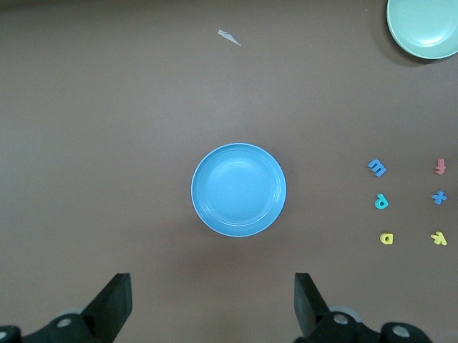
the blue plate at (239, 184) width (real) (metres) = 0.196
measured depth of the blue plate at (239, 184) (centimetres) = 59.2
